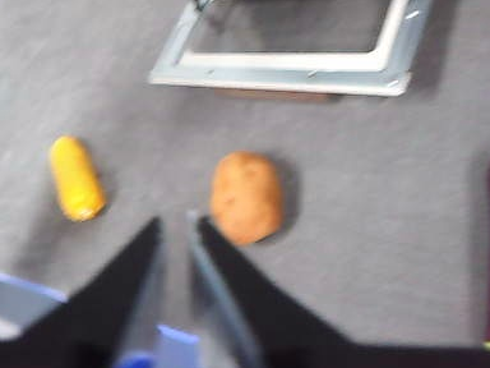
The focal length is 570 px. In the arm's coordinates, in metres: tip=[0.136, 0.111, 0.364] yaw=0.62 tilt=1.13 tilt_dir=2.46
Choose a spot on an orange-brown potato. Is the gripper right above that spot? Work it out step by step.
Orange-brown potato: at (246, 197)
Spot straight below the gripper: below the picture
Offset right in the picture ≈ -0.100 m
Offset up in the picture ≈ 0.198 m
Picture right, in the arm's axes = (cos(yaw), sin(yaw)) = (cos(0.62), sin(0.62)) = (0.814, 0.581)
Picture up, in the arm's axes = (-sin(yaw), cos(yaw)) = (-0.581, 0.814)
Move = offset right × picture right + offset up × picture up = -0.100 × (0.814, 0.581) + 0.198 × (-0.581, 0.814) = (-0.196, 0.103) m
Goal = tip + move = (0.136, 0.111) + (-0.196, 0.103) = (-0.060, 0.214) m
Distance to move = √((-0.196)² + 0.103²) = 0.221 m
Lined up (within 0.02 m)? 0.221 ≥ 0.02, so no
